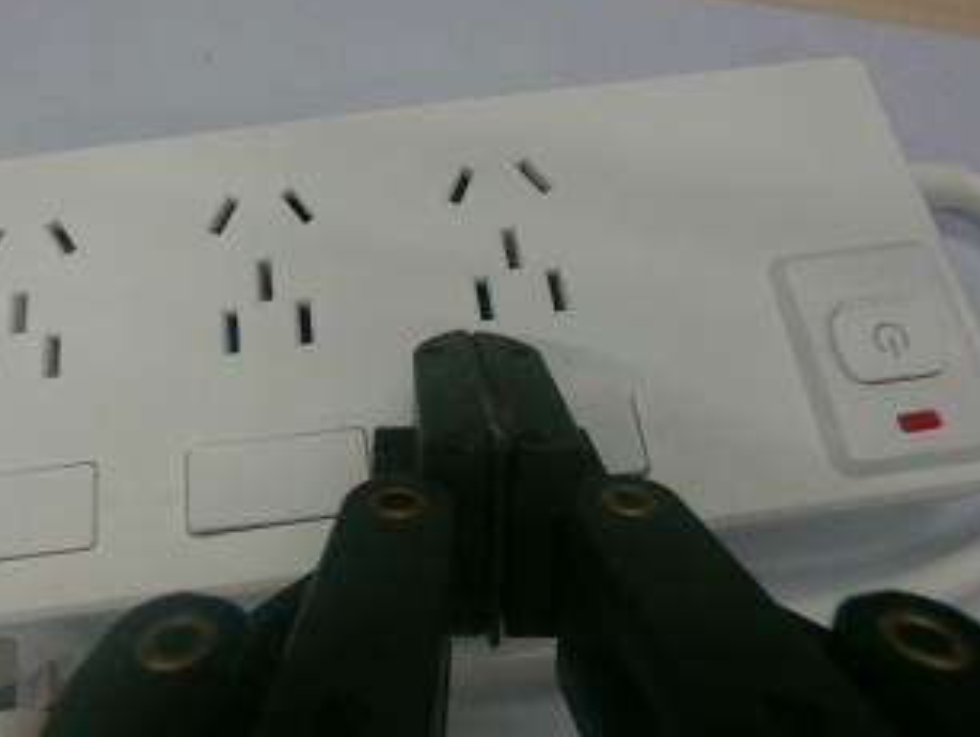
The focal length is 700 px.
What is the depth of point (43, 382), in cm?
11.8
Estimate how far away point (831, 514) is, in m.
0.111
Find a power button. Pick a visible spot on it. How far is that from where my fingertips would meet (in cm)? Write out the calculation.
Where the fingertips would meet: pixel (463, 405), depth ≈ 11.2 cm
Power button: pixel (888, 331), depth ≈ 11.5 cm
Ahead = object depth - fingertip depth = 11.5 - 11.2 = 0.3 cm
Right of the fingertips ≈ 7.1 cm
Down from the fingertips ≈ -1.2 cm
Total distance = √(ahead² + right² + down²) = √(0.3² + 7.1² + (-1.2)²) = 7.2 cm
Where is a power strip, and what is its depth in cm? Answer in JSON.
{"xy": [78, 373], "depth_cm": 11.9}
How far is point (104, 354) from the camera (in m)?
0.120
